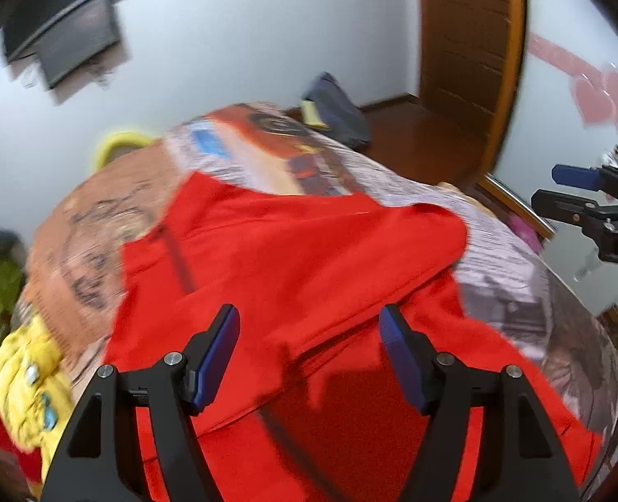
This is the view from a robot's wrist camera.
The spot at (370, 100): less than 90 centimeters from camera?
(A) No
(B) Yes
A
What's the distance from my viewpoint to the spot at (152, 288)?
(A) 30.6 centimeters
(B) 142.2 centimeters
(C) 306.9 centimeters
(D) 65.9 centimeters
A
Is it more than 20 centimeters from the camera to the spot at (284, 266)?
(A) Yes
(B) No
A
